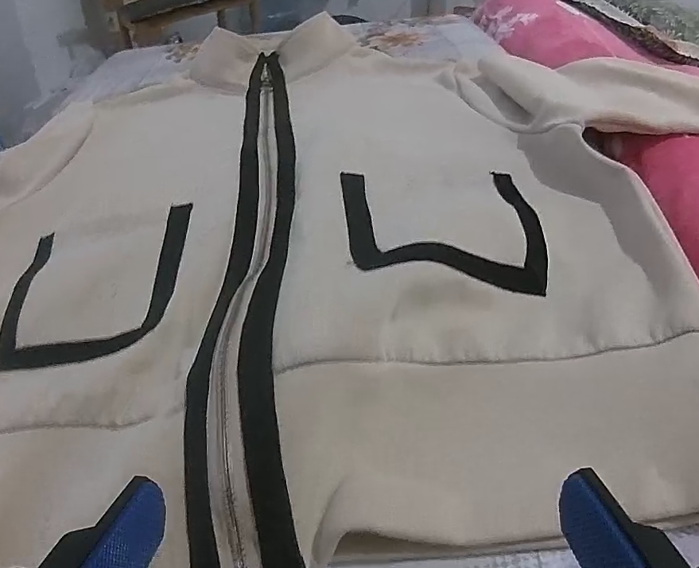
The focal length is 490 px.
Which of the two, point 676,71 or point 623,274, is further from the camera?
point 676,71

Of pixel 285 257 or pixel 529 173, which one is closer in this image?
pixel 285 257

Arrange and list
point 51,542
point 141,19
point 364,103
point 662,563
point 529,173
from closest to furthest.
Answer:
point 662,563 → point 51,542 → point 529,173 → point 364,103 → point 141,19

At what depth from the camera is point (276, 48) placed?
0.492 metres

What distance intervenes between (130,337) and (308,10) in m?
1.945

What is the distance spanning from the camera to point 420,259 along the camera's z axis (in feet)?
0.827

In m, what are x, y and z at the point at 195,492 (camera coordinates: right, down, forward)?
(-0.058, 0.076, 0.164)

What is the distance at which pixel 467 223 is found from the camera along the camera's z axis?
0.276 metres

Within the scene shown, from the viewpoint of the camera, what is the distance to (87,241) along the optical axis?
289mm

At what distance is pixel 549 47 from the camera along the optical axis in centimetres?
53.7

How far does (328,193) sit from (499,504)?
0.211 m

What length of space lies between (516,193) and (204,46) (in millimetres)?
378

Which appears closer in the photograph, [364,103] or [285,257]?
[285,257]

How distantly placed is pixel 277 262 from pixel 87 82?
545 mm

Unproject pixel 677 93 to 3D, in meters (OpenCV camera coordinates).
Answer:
(0.344, -0.216, 0.410)

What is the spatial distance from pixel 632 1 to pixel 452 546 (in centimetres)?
81.0

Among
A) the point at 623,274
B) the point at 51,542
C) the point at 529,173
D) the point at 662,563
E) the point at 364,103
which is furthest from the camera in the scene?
the point at 364,103

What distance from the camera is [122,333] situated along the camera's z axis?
0.774 ft

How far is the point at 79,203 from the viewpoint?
325mm

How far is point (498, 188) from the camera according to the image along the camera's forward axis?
30.3cm

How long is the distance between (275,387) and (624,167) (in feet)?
0.838

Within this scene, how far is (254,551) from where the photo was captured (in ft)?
0.498

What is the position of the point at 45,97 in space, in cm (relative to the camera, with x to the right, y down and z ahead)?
(-108.6, -70.9, 143.5)
